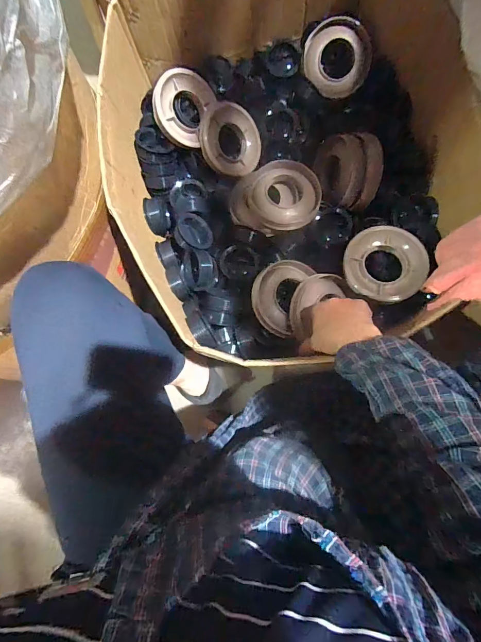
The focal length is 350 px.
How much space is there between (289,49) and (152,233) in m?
0.456

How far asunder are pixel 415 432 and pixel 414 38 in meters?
0.652

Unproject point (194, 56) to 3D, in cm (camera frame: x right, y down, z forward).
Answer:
(-8.9, -51.3, 67.2)

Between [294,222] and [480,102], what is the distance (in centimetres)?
29.6

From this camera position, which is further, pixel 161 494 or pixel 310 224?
pixel 310 224

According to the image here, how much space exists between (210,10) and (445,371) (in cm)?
71.2

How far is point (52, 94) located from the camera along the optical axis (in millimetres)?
314

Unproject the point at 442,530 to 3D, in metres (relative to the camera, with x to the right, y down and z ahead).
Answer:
(0.158, 0.164, 0.272)

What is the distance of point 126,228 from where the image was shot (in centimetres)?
49.7

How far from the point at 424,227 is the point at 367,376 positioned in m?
0.354

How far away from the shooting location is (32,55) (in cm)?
28.3

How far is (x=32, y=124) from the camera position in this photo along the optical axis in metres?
0.282

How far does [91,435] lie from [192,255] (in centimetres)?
35.0

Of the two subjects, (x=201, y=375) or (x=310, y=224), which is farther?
(x=201, y=375)

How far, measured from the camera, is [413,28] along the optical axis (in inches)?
22.84

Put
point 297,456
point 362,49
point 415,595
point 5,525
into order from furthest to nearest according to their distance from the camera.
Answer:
point 5,525, point 362,49, point 297,456, point 415,595

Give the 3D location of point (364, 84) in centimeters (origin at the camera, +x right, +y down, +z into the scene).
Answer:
(23.9, -45.4, 66.7)

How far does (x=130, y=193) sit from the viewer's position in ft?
1.896

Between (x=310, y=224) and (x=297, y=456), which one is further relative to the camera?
(x=310, y=224)

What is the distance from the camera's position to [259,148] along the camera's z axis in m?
0.686

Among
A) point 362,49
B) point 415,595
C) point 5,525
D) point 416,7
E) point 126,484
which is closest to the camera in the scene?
point 415,595

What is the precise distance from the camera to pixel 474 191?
0.486 metres

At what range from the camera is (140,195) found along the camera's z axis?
0.621 m
